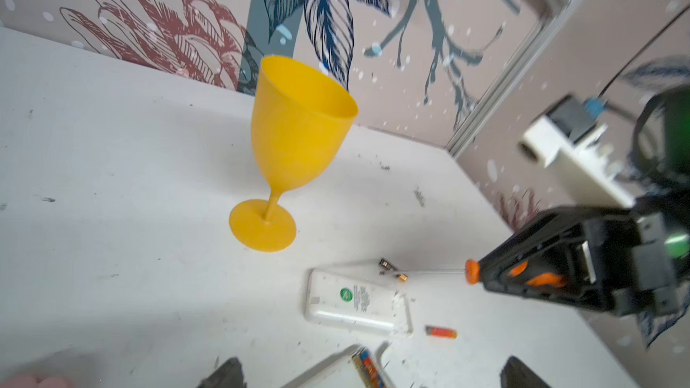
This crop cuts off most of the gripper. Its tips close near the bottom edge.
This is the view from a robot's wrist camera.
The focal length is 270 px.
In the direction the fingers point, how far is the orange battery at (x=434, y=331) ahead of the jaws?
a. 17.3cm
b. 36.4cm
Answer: a.
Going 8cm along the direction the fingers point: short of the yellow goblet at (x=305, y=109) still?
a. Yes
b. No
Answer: a.
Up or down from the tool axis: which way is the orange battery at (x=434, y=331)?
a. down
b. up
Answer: a.
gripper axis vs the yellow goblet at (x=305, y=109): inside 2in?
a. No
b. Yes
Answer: a.
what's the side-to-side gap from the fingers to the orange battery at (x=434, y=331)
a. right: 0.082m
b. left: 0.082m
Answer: a.
